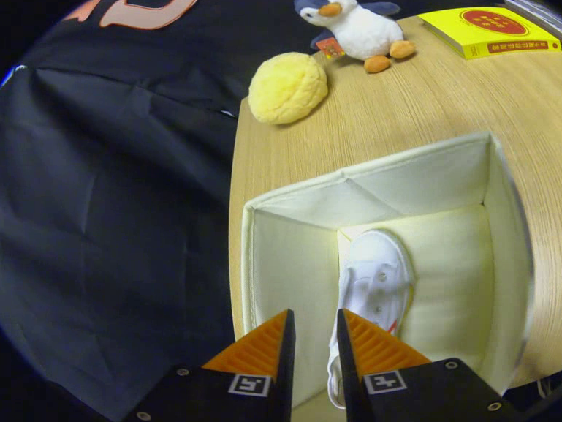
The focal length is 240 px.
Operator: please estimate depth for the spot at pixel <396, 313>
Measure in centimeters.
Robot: ~21.6 cm.
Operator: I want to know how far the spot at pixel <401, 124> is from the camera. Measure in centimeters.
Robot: ~28.6 cm.
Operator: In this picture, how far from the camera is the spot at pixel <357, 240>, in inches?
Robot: ~10.3 in.
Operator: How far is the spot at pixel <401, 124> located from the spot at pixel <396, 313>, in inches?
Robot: ~11.1 in.
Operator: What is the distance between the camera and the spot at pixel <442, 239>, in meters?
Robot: ~0.205 m.
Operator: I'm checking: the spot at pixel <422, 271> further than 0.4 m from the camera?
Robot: No.
